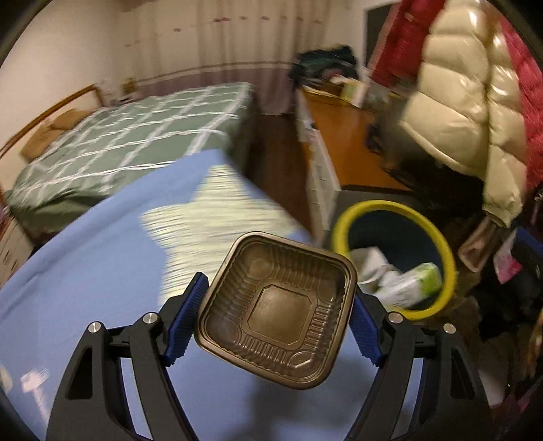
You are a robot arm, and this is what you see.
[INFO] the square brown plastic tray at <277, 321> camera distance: 10.1 cm
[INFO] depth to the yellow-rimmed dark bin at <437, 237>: 30.2 cm
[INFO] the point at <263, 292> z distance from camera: 11.1 cm
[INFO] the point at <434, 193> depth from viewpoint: 38.5 cm
